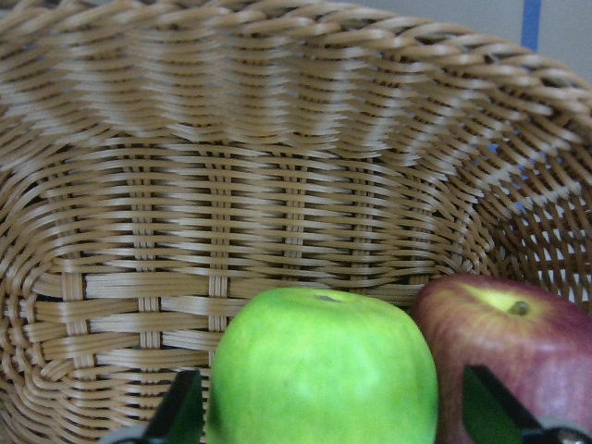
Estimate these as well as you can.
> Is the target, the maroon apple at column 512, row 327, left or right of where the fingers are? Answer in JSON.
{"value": "right"}
